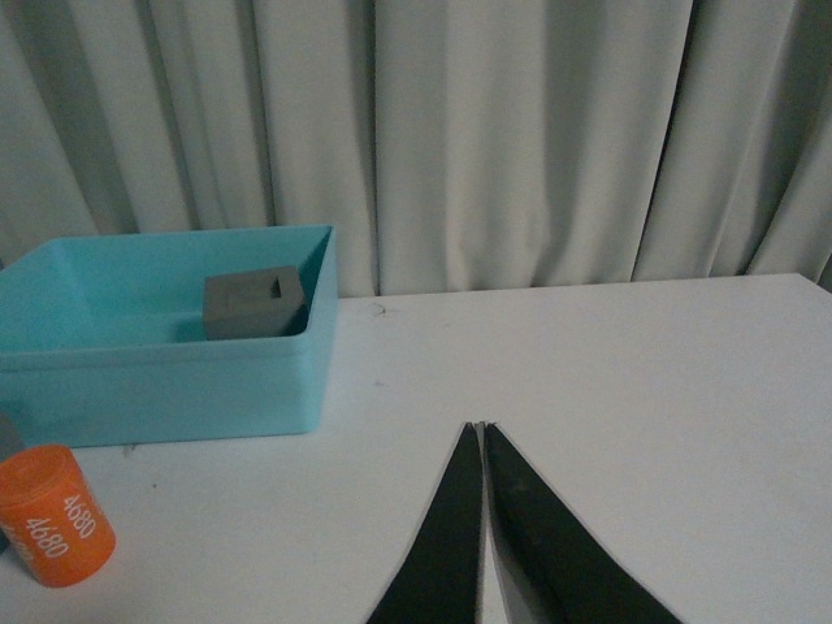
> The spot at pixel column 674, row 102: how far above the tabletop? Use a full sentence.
The spot at pixel column 674, row 102 is 21.7 cm above the tabletop.
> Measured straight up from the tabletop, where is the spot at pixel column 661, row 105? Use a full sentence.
Measured up from the tabletop, the spot at pixel column 661, row 105 is at 21.7 cm.
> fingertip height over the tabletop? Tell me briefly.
The tool tip's height over the tabletop is 24.2 cm.
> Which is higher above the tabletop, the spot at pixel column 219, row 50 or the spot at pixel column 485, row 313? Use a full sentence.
Of the spot at pixel column 219, row 50 and the spot at pixel column 485, row 313, the spot at pixel column 219, row 50 is higher.
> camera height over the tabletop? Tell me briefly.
The camera is 31.4 cm above the tabletop.
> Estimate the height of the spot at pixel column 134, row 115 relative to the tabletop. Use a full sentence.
Relative to the tabletop, the height of the spot at pixel column 134, row 115 is 22.4 cm.
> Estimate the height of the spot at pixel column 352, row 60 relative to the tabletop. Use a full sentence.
Relative to the tabletop, the height of the spot at pixel column 352, row 60 is 26.6 cm.
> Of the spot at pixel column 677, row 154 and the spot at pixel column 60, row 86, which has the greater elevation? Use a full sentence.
Of the spot at pixel column 677, row 154 and the spot at pixel column 60, row 86, the spot at pixel column 60, row 86 is higher.
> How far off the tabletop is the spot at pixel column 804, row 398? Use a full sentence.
Measured up from the tabletop, the spot at pixel column 804, row 398 is at 0.0 cm.
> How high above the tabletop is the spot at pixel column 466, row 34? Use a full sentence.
The spot at pixel column 466, row 34 is 28.6 cm above the tabletop.
